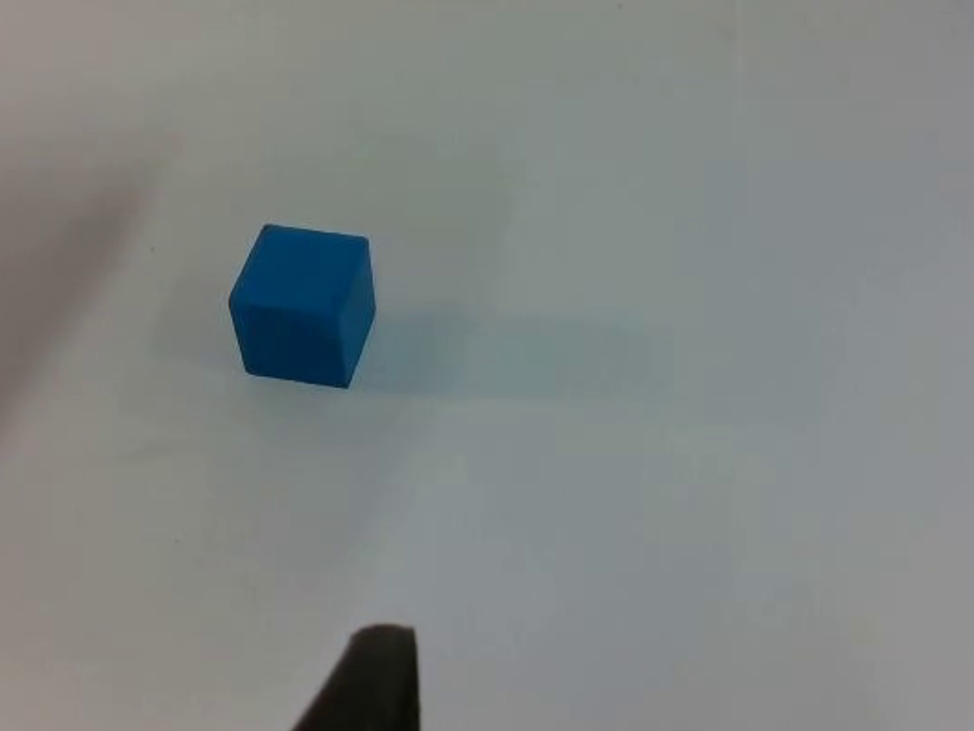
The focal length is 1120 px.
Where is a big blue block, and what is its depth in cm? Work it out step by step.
Location: (301, 299)
Edge pixels: (291, 378), (312, 232)
Apparent size = √((312 − 291)² + (378 − 232)²) = 148 px
True size ≈ 6.6 cm
Distance = focal length × true size ÷ apparent size = 1120 × 6.6 ÷ 148 = 49.9 cm
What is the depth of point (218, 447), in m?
0.49
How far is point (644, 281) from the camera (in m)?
0.55
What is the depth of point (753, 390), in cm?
50.1
